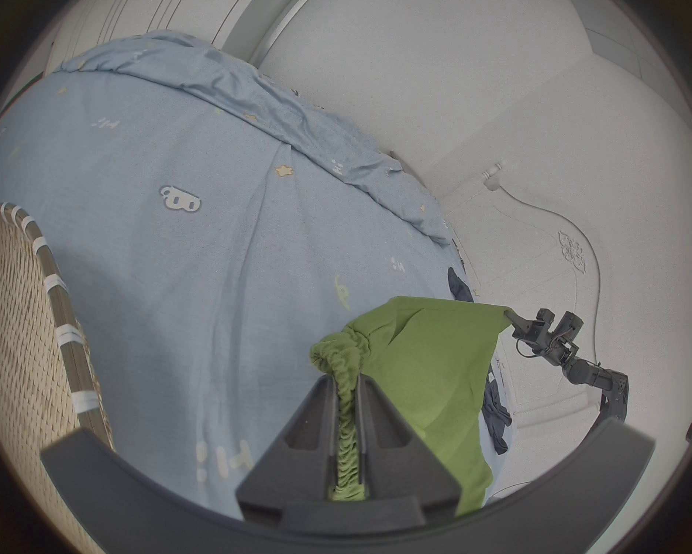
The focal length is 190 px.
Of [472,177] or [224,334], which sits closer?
[224,334]

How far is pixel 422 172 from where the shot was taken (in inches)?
60.10

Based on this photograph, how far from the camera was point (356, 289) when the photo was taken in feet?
0.954

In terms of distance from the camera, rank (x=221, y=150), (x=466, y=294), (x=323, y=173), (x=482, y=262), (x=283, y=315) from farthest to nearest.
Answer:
1. (x=482, y=262)
2. (x=466, y=294)
3. (x=323, y=173)
4. (x=221, y=150)
5. (x=283, y=315)

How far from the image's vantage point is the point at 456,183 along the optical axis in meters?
1.225

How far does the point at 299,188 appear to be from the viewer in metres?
0.316

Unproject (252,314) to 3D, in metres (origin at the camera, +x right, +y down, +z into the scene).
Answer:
(-0.090, 0.036, 0.171)

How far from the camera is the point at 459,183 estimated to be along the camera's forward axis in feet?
3.954

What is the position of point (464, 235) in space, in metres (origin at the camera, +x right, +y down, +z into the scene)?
(0.724, -0.254, 1.050)

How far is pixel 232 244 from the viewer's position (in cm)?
18.9

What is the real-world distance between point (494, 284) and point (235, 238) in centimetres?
110.9

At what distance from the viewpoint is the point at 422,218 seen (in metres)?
0.642

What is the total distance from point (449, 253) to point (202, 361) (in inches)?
38.32

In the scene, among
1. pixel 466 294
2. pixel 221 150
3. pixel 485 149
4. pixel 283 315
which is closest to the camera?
pixel 283 315

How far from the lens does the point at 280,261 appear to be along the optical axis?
8.74 inches

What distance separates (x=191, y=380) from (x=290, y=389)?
0.087 metres

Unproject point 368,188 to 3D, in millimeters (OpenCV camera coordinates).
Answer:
(62, -241, 491)

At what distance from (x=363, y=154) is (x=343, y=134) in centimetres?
8.3

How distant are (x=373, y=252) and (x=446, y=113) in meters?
1.544

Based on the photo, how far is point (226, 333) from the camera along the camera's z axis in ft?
0.484

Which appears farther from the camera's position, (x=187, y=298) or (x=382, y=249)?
(x=382, y=249)

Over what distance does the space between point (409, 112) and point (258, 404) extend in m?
1.699

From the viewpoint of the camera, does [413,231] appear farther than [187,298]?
Yes
